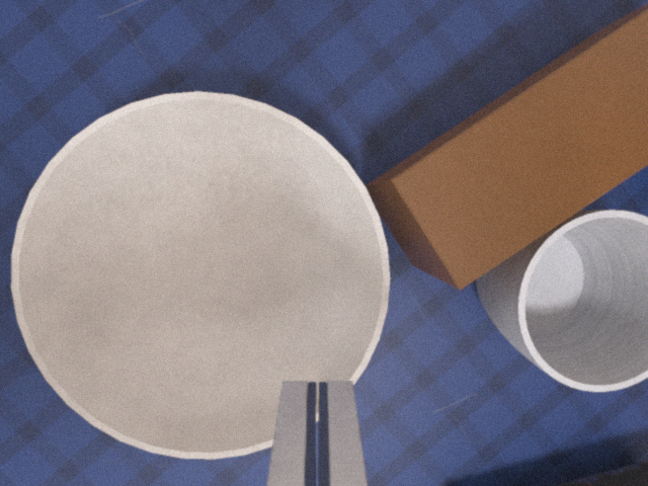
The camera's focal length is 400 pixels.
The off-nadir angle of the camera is 7 deg.
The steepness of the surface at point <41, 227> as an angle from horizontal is 73 deg.
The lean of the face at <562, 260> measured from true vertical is 90 deg.
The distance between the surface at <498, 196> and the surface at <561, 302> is 10.8 cm.
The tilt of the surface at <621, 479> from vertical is 9 deg.
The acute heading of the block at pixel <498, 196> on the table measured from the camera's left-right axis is 33 deg.
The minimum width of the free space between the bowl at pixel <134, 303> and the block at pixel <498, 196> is 0.7 cm.
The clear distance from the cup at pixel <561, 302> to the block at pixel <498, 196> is 0.4 cm.
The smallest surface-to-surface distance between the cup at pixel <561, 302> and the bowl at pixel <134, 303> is 5.3 cm.
